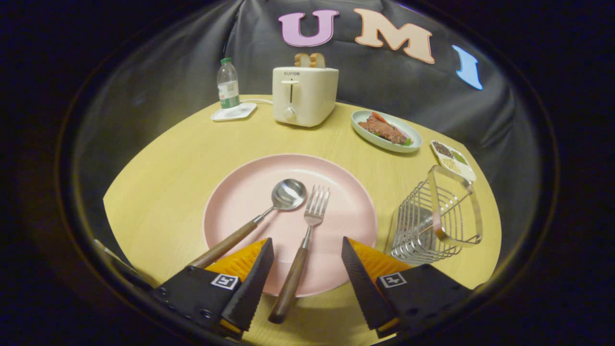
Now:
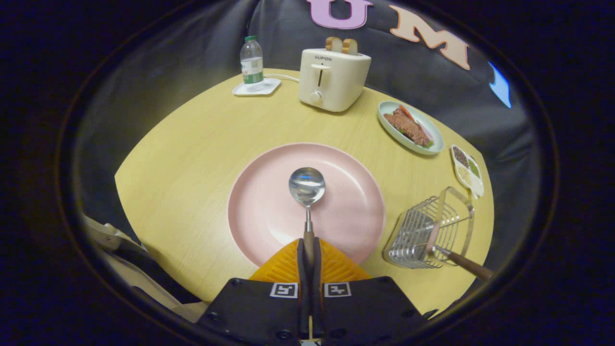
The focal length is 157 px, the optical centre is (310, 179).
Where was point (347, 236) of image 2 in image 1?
[339, 242]
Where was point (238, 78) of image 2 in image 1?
[216, 105]
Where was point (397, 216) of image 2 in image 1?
[390, 215]
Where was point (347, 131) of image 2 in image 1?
[323, 142]
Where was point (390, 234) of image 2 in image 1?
[387, 237]
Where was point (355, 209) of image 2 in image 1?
[342, 213]
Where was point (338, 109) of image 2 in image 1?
[313, 123]
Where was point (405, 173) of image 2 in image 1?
[389, 173]
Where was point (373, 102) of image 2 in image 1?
[346, 114]
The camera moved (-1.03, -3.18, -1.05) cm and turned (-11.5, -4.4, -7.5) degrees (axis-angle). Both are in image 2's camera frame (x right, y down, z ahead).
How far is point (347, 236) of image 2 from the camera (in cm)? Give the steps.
In image 1: (339, 242)
Lens distortion: too large to triangulate
Depth by eye ~ 19.1 cm
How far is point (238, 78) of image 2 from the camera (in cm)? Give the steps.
In image 1: (216, 105)
Lens distortion: too large to triangulate
Depth by eye ~ 46.1 cm
